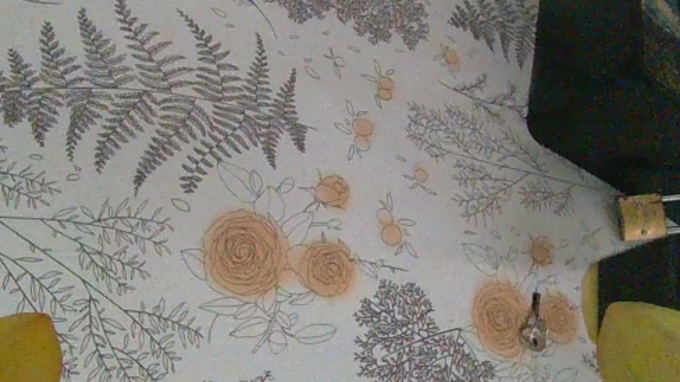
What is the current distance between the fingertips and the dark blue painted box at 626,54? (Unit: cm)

28.2 cm

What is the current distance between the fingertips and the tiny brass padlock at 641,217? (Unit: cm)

32.7 cm

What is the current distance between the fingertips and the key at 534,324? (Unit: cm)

24.9 cm

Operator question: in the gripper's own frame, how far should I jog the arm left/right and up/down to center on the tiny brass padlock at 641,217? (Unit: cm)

20.6 cm to the right and 12.5 cm down

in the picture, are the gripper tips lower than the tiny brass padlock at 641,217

yes

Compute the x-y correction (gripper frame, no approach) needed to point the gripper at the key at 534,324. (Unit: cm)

11.9 cm to the right and 15.3 cm down

